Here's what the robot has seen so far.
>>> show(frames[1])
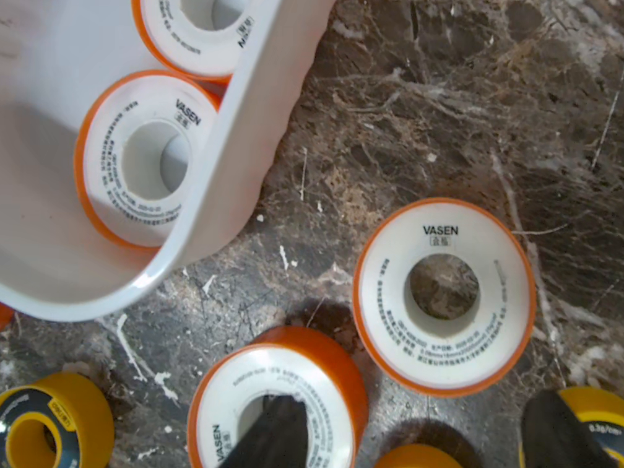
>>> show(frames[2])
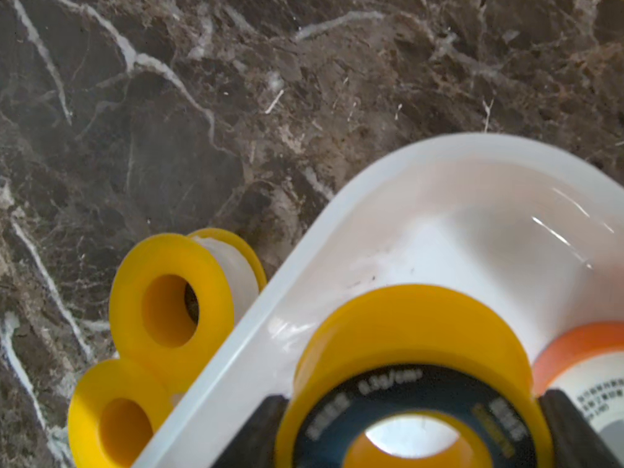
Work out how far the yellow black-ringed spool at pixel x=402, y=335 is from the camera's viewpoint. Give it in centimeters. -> 7.6 cm
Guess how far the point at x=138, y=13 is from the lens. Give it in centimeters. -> 22.0 cm
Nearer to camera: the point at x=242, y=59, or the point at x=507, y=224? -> the point at x=507, y=224
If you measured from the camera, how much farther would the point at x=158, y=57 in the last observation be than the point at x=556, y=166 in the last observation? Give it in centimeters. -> 13.5 cm
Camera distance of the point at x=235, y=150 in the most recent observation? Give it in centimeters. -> 20.0 cm
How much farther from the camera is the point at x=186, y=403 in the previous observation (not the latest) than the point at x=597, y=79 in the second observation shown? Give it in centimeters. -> 10.5 cm
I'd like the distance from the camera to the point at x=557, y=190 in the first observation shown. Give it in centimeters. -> 16.1 cm
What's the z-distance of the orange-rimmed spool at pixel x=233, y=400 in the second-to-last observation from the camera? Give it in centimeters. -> 19.6 cm
